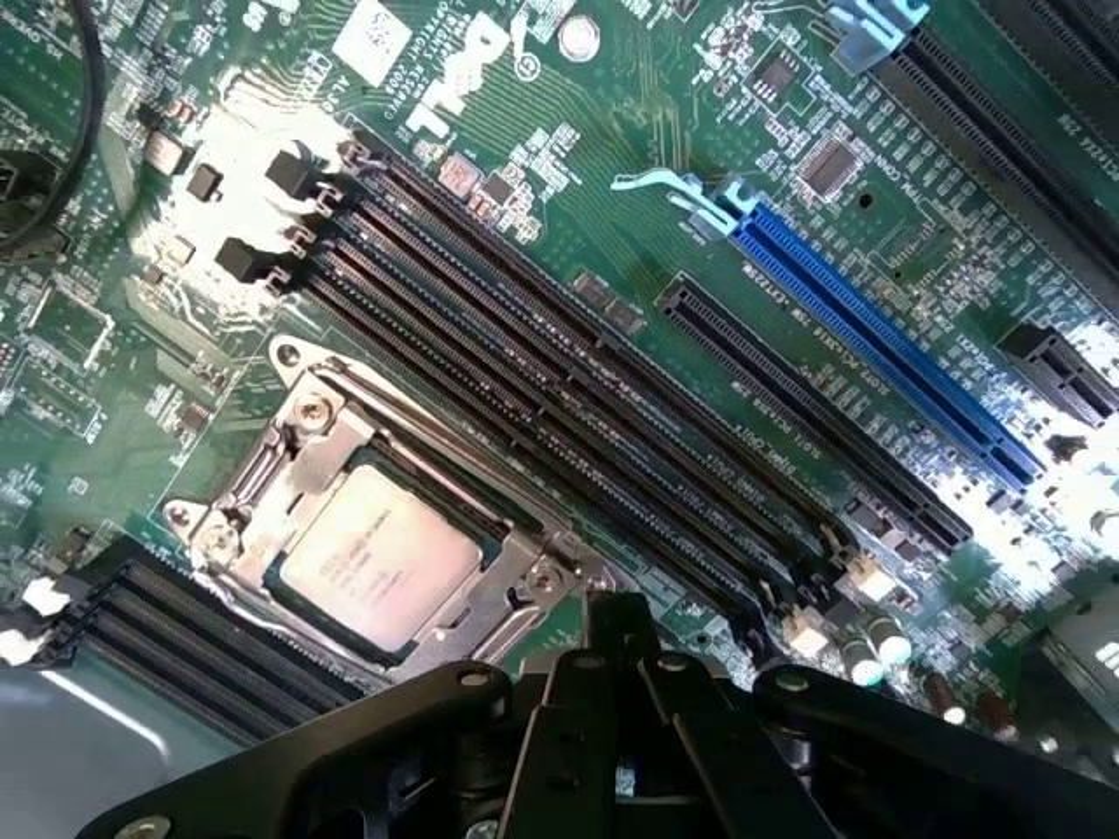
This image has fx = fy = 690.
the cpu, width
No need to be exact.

Just about 4 centimeters.

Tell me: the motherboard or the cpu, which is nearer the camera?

The motherboard is closest.

